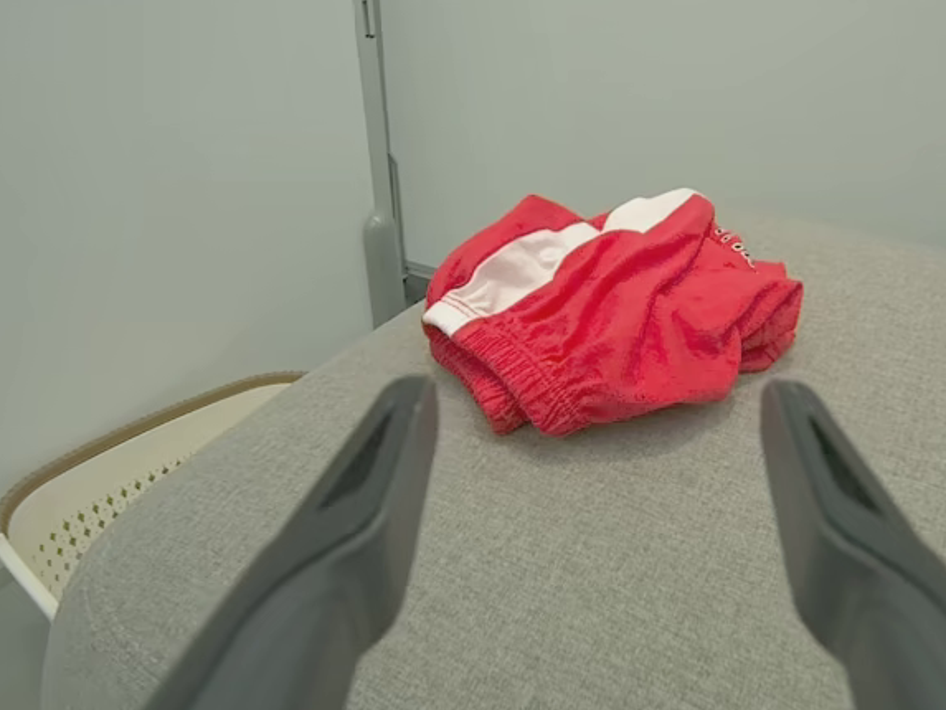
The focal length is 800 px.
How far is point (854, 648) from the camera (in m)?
0.081
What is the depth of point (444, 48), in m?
1.028
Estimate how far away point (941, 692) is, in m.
0.068
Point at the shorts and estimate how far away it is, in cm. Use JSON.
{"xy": [606, 307], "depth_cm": 36.1}
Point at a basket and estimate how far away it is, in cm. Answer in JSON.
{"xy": [121, 473], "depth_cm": 73.4}
